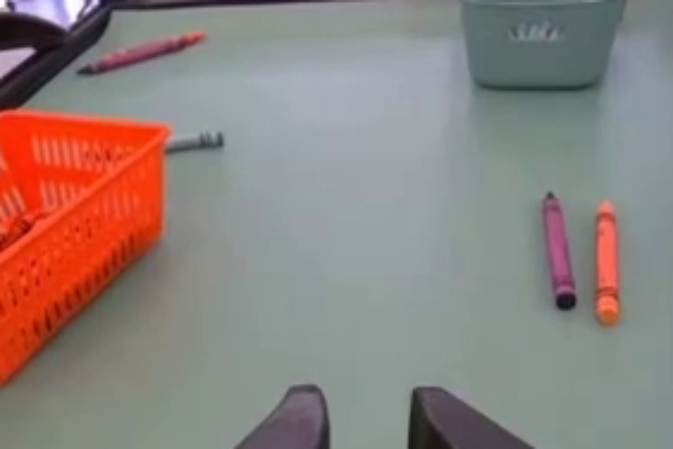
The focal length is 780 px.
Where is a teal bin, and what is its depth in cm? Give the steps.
Pixel: (557, 5)
Edge pixels: (462, 18), (622, 11)
Apparent size = √((622 − 462)² + (18 − 11)²) = 160 px
Actual size ≈ 10.3 cm
Depth = focal length × actual size / apparent size = 780 × 10.3 / 160 = 50.2 cm
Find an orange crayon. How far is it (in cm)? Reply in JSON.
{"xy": [604, 208], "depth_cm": 38.8}
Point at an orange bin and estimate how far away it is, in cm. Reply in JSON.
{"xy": [68, 165], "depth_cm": 43.8}
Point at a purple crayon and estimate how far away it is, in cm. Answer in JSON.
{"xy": [557, 240], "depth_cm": 37.4}
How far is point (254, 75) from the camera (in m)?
0.635
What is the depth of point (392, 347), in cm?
33.6
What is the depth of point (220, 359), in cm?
34.4
